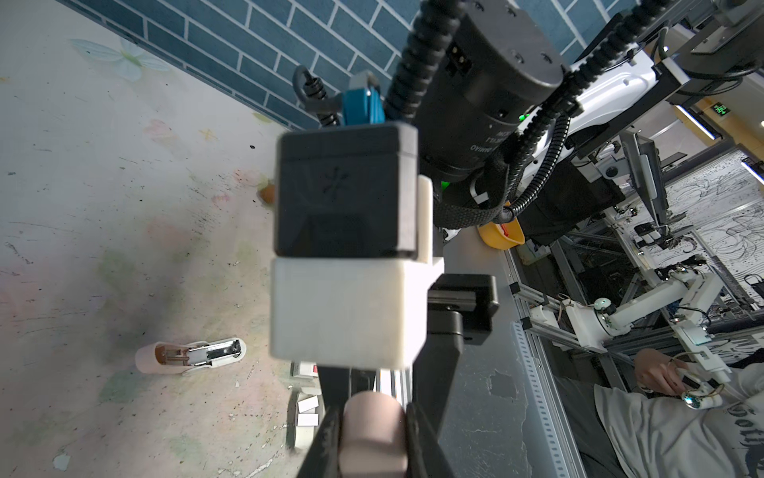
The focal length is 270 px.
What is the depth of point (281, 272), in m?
0.051
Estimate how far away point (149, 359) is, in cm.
23.0
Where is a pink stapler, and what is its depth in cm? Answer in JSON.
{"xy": [191, 355], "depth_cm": 28.6}
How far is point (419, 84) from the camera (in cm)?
6.8
